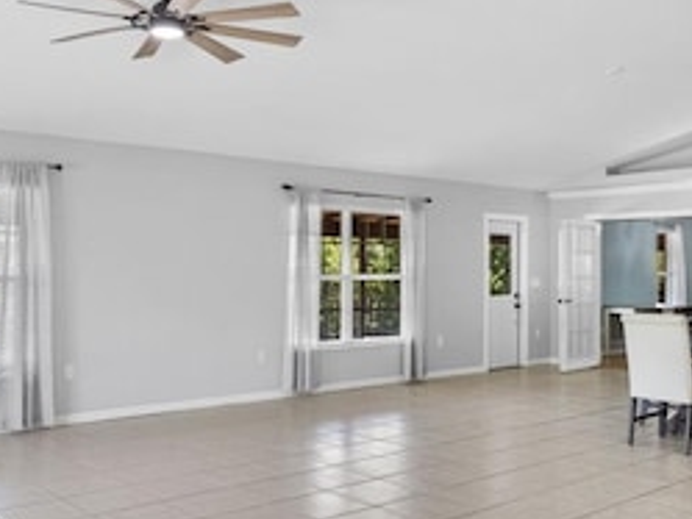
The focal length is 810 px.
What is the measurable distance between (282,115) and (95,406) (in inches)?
116

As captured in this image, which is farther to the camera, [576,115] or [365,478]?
[576,115]

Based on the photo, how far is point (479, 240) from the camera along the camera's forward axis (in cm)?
1021

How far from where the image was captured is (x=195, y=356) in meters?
7.46

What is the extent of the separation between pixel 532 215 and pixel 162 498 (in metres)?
7.53

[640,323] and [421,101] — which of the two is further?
[421,101]

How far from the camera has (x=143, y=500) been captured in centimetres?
448

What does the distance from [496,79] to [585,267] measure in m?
4.59

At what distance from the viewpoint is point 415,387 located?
8918 mm

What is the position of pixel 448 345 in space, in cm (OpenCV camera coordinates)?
(123, 106, 983)

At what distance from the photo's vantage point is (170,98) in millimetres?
6226

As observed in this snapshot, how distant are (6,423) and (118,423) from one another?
2.95 ft

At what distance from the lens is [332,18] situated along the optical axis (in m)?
5.23

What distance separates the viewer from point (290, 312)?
8.10 m

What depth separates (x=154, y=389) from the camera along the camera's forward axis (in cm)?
716

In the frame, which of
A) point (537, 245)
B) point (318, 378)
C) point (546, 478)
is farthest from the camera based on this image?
point (537, 245)

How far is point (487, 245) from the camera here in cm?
1037

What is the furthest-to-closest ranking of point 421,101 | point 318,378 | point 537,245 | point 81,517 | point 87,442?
point 537,245, point 318,378, point 421,101, point 87,442, point 81,517

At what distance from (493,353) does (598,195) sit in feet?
7.99

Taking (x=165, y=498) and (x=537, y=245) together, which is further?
(x=537, y=245)

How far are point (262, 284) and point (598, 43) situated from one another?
3.75 meters

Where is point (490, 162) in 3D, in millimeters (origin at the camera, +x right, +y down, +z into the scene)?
(1620, -1089, 9268)

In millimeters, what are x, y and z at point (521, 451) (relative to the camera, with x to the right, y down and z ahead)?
(1234, 1371, 5770)
